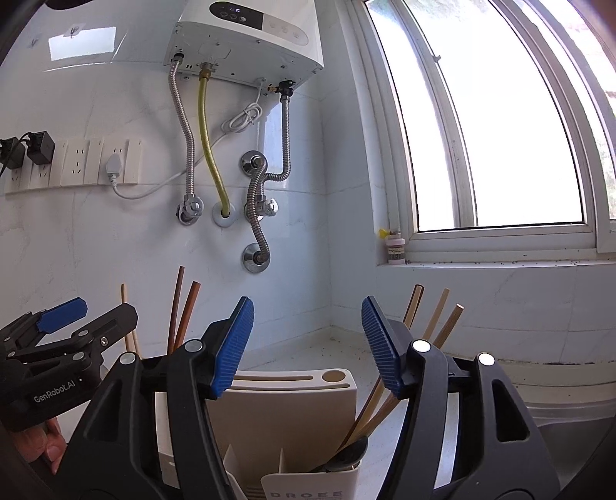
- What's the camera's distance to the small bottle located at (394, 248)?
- Somewhere near 512 millimetres.
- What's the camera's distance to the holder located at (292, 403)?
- Somewhere near 145 millimetres.
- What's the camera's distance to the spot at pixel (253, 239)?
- Somewhere near 502 millimetres.
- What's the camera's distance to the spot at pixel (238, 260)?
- Somewhere near 480 millimetres.
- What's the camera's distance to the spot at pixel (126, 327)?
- Somewhere near 111 millimetres.
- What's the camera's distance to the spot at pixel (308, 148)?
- Somewhere near 602 millimetres.
